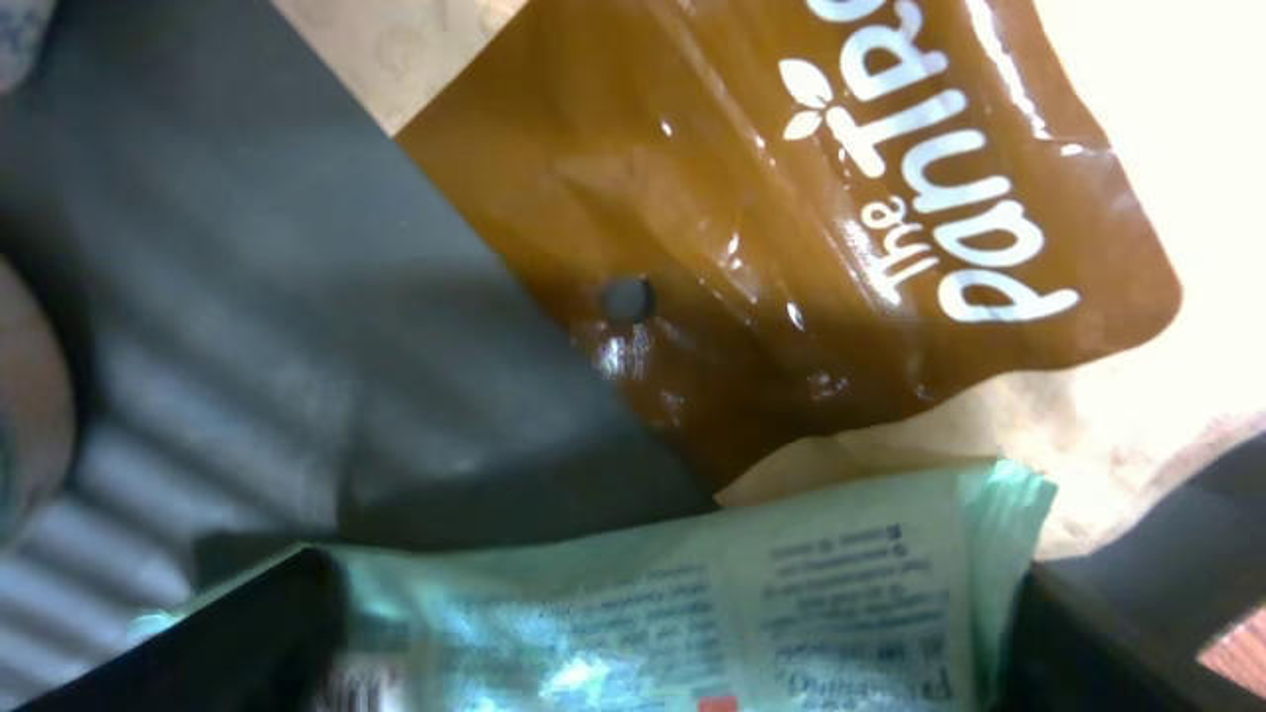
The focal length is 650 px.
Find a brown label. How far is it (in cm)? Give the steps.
Pixel: (827, 161)
Opposite edges: (523, 277), (1072, 93)
Apparent size = √((1072 − 523)² + (277 − 93)²) = 579 px
Real size ≈ 6.5 cm
Distance from the camera = focal length × real size ÷ apparent size = 650 × 6.5 ÷ 579 = 7.3 cm
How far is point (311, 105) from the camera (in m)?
0.079
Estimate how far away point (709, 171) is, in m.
0.077
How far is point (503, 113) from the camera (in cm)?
7.8
